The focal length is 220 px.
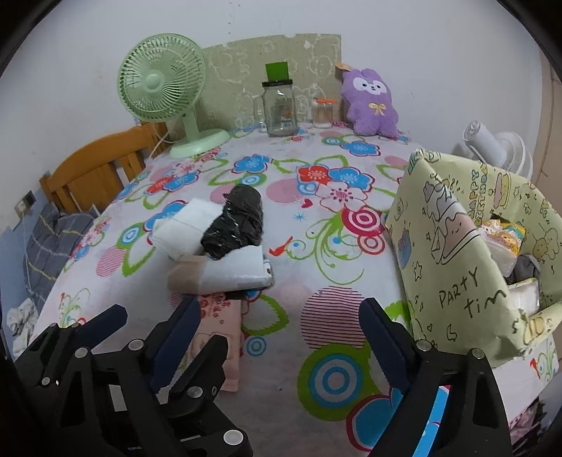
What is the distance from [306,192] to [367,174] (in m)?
0.111

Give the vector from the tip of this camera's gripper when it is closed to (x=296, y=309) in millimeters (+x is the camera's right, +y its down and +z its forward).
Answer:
(12, 18, 37)

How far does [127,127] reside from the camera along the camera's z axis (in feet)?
1.779

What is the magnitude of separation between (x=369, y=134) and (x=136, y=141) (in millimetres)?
709

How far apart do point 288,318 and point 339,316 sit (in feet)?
0.130

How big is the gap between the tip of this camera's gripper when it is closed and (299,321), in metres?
0.041

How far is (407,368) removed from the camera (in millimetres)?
56

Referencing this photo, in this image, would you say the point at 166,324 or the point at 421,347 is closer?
the point at 421,347

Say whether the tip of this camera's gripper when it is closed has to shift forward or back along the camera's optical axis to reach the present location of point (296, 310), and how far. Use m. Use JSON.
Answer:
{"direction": "forward", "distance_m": 0.036}

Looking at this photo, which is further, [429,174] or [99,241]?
[99,241]

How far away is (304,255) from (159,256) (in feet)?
0.545

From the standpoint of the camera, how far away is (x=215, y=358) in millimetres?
97

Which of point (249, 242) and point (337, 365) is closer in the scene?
point (337, 365)

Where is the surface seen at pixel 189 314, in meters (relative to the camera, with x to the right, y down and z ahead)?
(-0.045, 0.036, 0.097)

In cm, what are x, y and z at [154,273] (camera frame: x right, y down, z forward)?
(-13.7, 3.6, 20.8)

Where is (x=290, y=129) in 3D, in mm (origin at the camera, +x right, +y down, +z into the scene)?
(27, -260, 458)

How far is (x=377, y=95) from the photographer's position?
39.8cm

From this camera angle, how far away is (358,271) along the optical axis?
0.184 m

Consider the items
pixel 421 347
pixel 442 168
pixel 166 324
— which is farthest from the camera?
pixel 442 168

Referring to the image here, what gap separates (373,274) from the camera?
180 mm

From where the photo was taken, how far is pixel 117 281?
204 mm

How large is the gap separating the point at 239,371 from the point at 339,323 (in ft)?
0.270

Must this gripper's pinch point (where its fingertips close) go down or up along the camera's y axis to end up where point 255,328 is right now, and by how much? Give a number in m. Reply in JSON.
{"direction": "down", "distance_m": 0.031}

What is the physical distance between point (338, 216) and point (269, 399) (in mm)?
198

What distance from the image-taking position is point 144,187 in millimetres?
381

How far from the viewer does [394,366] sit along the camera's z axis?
2.51 inches

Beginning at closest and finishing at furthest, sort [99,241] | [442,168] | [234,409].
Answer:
[234,409] → [442,168] → [99,241]
